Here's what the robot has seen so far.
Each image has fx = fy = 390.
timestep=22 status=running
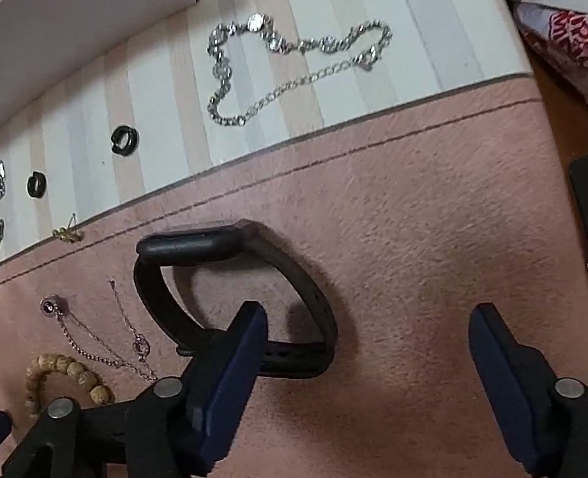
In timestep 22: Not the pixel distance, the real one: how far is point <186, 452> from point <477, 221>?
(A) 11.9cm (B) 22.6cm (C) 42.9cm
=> (A) 11.9cm
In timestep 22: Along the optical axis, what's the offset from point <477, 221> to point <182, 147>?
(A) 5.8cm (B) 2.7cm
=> (B) 2.7cm
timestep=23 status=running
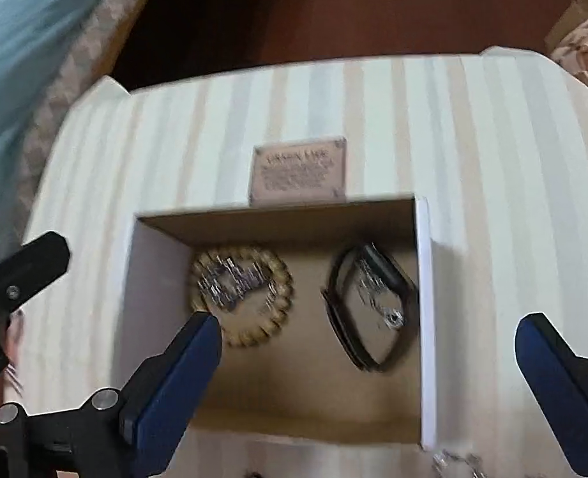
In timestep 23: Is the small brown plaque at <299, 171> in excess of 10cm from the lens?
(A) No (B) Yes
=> (B) Yes
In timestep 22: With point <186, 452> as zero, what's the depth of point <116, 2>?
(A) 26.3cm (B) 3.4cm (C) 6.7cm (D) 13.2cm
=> (C) 6.7cm
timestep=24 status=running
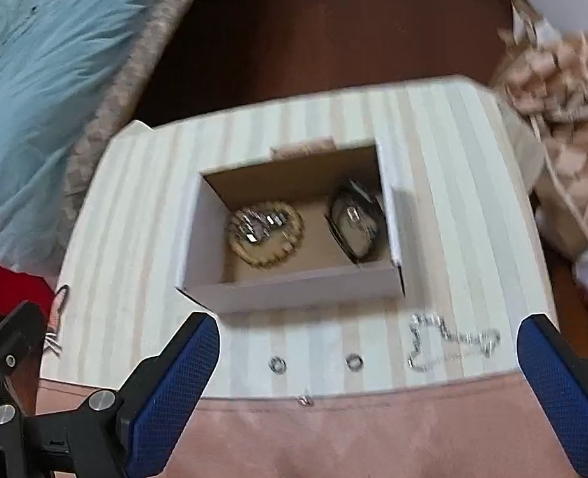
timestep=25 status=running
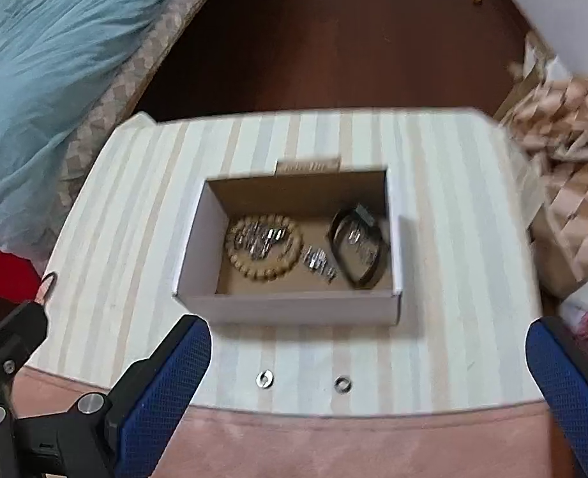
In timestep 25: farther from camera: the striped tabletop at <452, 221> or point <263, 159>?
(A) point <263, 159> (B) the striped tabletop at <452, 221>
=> (A) point <263, 159>
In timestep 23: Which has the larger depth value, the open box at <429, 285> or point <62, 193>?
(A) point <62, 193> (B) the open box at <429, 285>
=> (A) point <62, 193>
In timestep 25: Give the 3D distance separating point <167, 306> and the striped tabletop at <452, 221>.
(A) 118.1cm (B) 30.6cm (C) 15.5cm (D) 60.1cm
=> (B) 30.6cm
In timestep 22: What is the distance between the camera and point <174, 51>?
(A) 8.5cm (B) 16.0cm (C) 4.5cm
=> (B) 16.0cm
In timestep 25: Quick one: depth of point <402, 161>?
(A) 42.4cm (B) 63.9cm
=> (A) 42.4cm
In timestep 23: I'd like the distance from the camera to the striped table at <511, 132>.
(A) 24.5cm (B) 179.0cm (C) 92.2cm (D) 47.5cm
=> (A) 24.5cm
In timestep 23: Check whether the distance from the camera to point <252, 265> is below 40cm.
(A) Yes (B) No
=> (A) Yes
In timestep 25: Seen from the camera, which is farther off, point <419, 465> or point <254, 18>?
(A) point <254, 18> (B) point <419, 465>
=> (A) point <254, 18>
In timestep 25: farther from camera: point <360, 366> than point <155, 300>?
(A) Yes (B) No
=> (B) No
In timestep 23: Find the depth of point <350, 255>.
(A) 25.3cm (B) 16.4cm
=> (A) 25.3cm
